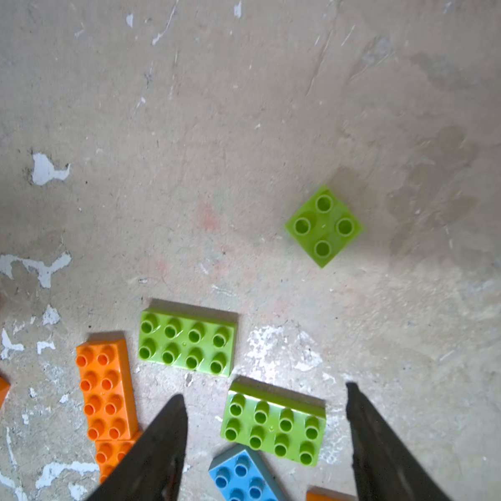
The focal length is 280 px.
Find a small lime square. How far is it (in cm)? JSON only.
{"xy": [324, 225], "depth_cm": 15.5}
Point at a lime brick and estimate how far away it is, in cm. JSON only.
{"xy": [274, 426], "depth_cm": 17.9}
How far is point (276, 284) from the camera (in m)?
0.18
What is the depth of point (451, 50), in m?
0.16
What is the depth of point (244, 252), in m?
0.18
